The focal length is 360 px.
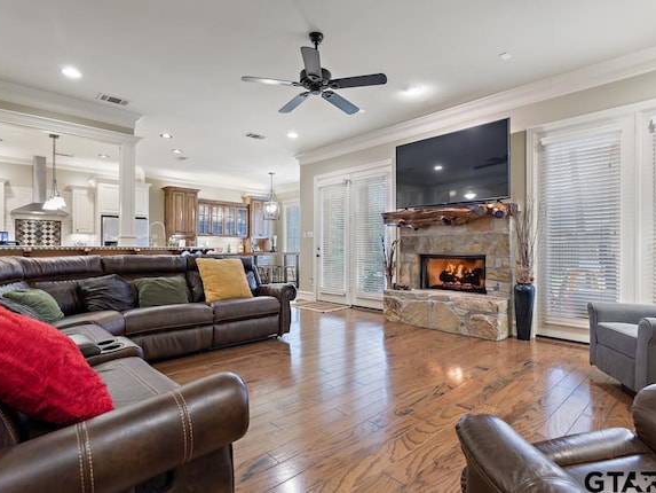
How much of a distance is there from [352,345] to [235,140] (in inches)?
170

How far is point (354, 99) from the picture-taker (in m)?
4.47

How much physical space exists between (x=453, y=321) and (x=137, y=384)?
3.56m

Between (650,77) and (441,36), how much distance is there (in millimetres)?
2102

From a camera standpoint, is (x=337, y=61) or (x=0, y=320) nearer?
(x=0, y=320)

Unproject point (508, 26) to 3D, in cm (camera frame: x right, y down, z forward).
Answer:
(151, -183, 299)

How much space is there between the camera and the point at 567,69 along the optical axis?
146 inches

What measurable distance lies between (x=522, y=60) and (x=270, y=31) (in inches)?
96.5

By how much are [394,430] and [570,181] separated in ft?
11.1

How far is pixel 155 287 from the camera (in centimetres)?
353

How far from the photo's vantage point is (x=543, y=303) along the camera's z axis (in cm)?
405

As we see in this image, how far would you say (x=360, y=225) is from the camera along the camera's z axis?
601cm

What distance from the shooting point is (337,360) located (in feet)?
10.5

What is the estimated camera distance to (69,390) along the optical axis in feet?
3.23

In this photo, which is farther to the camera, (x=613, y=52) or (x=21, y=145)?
(x=21, y=145)

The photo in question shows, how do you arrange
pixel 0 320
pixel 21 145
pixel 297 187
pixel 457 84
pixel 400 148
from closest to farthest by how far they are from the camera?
pixel 0 320
pixel 457 84
pixel 400 148
pixel 21 145
pixel 297 187

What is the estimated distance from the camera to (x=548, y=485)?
2.19ft

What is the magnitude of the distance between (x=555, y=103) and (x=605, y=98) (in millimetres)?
448

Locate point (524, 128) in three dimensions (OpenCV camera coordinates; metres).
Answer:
(2.30, -1.37, 4.17)

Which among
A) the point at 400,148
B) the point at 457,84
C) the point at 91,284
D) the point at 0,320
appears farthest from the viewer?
the point at 400,148

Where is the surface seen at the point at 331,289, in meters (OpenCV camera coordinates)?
(0.07, 0.77, 6.48)

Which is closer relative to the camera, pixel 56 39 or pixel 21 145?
pixel 56 39

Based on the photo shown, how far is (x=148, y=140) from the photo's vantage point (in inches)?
250
